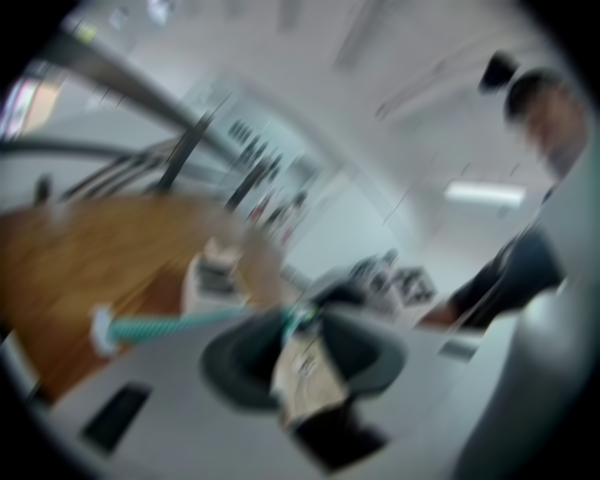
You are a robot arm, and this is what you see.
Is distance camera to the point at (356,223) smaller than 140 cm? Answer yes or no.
no
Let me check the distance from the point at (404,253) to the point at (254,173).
about 353 cm
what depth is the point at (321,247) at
about 252 cm
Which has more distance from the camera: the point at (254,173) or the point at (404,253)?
the point at (404,253)
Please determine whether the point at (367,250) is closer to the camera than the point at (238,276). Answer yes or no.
no
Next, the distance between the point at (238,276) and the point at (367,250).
about 279 cm
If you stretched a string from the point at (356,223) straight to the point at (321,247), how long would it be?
about 81 cm
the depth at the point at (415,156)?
about 226 cm
